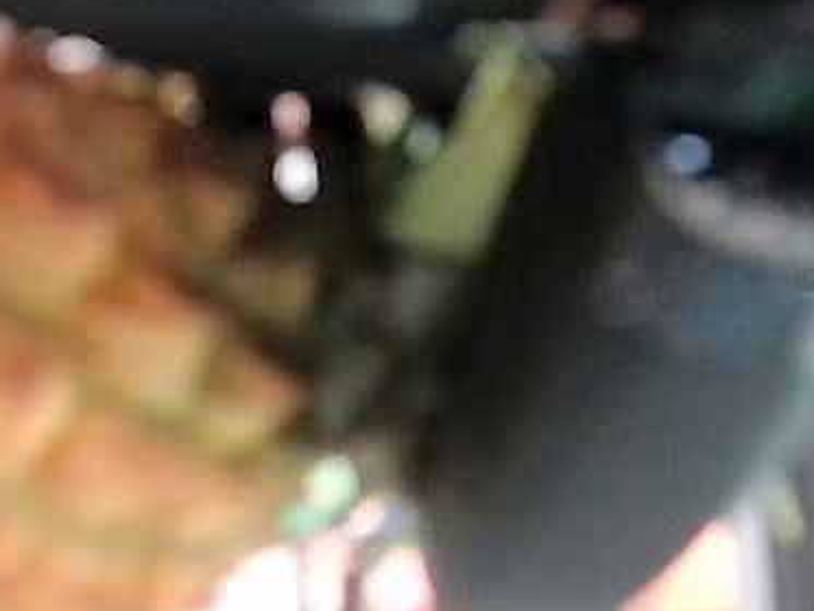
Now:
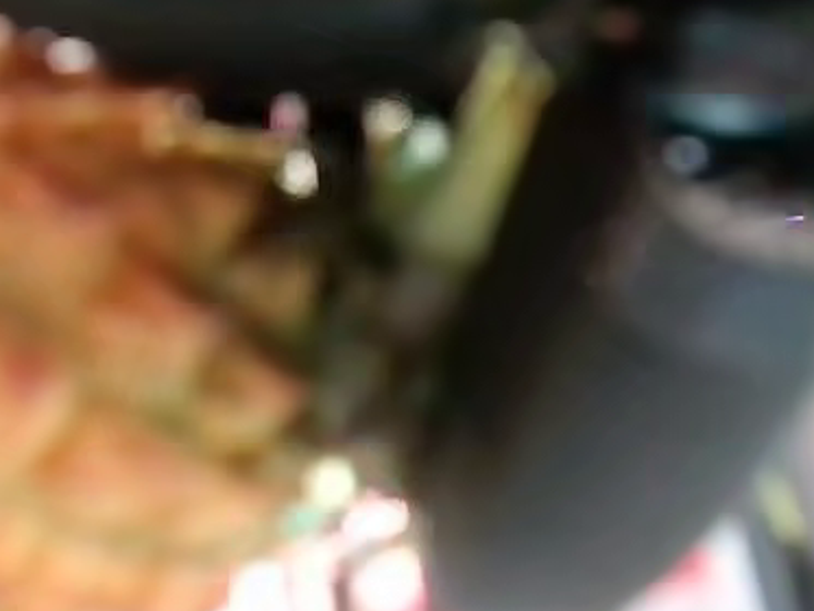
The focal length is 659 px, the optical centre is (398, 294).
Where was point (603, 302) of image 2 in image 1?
on the gripper
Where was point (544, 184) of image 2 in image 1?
on the gripper
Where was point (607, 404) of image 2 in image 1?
on the gripper
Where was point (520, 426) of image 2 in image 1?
on the gripper
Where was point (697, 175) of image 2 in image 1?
on the gripper
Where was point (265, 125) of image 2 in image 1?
moved
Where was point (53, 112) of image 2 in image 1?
moved
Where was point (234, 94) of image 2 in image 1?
on the gripper
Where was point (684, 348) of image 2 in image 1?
on the gripper
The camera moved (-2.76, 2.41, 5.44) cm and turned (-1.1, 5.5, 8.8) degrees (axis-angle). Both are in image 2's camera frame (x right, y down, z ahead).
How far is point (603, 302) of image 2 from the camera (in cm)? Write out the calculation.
Match in image 1: it moves with the camera, so can't triangulate
Estimated depth ≈ 6.0 cm
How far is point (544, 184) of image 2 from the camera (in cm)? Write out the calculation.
Match in image 1: it moves with the camera, so can't triangulate
Estimated depth ≈ 6.8 cm
